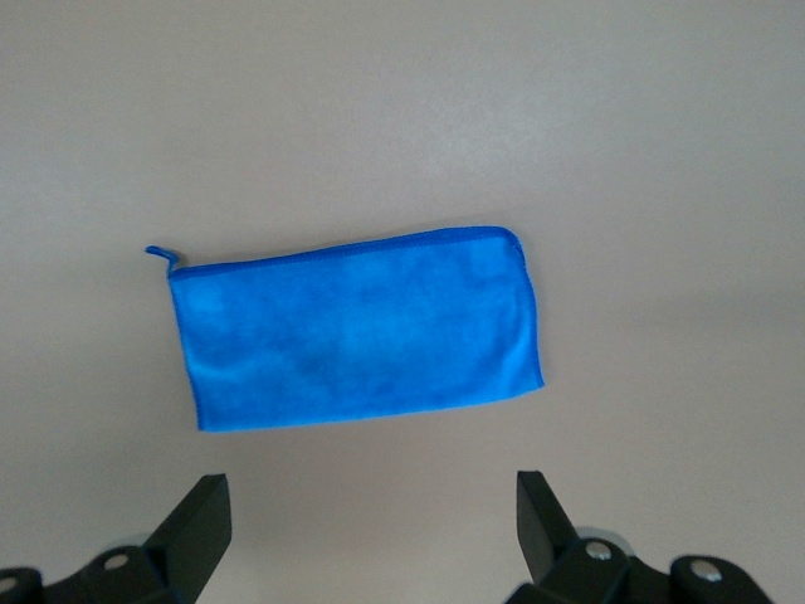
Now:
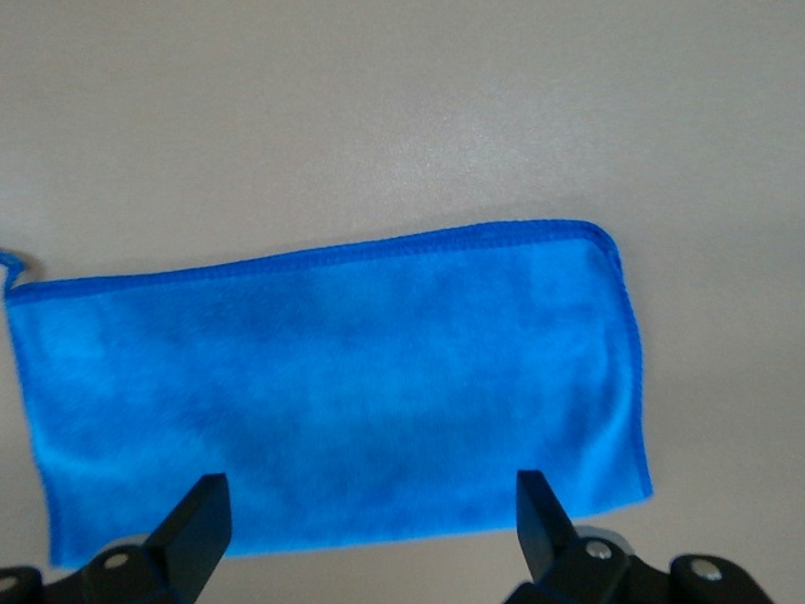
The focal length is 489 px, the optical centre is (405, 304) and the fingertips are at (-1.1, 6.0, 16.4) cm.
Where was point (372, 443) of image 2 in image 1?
[380, 358]
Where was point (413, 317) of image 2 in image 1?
[403, 284]
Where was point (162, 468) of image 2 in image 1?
[259, 374]
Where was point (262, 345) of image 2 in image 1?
[315, 302]
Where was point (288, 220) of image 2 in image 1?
[329, 228]
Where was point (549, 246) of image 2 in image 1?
[481, 241]
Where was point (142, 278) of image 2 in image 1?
[245, 264]
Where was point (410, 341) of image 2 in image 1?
[401, 298]
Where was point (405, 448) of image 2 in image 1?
[400, 361]
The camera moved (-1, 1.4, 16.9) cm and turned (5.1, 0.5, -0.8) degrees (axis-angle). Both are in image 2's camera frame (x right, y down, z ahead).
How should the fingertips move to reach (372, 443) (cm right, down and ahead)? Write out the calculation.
Same point in image 1: (380, 358)
Lens distortion: small
Without the rotation = (380, 358) rotated by (-5.1, -0.5, 0.8) degrees = (374, 402)
Disparity in y = 402 - 443 = -41 px
Pixels from centre = 402 - 304 = 98 px
Depth = (focal length * move down - pixels from centre * move ahead) / disparity = (489 * 1.4 - 98 * 16.9) / (-41) = (684.6 - 1656.2) / (-41) = -971.6 / (-41) = 23.7 cm
Right of the camera = (x - centre x) * depth / focal length = (372 - 405) * 23.7 / 489 = -1.6 cm
Down from the camera = (y - centre y) * depth / focal length = (443 - 304) * 23.7 / 489 = 6.7 cm
From the fingertips = (right, down, depth) - fingertips = (-1.6, 6.7, 23.7) - (-1.1, 6.0, 16.4) = (-0.5, 0.7, 7.3) cm
Between the fingers? no
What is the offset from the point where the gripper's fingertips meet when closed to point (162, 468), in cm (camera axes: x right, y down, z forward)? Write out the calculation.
Same point in image 1: (259, 374)
Lens distortion: small
Without the rotation = (259, 374) rotated by (-5.1, -0.5, 0.8) degrees = (251, 417)
Disparity in x = 251 - 162 = 89 px
Pixels from centre = 251 - 405 = -154 px
Depth = (focal length * move right - pixels from centre * move ahead) / disparity = (489 * (-1) - (-154) * 16.9) / 89 = (-489 - (-2602.6)) / 89 = 2113.6 / 89 = 23.7 cm
Right of the camera ≈ -11.9 cm
Down from the camera ≈ 8.1 cm
From the fingertips = (right, down, depth) - fingertips = (-11.9, 8.1, 23.7) - (-1.1, 6.0, 16.4) = (-10.8, 2.1, 7.3) cm
Between the fingers? no
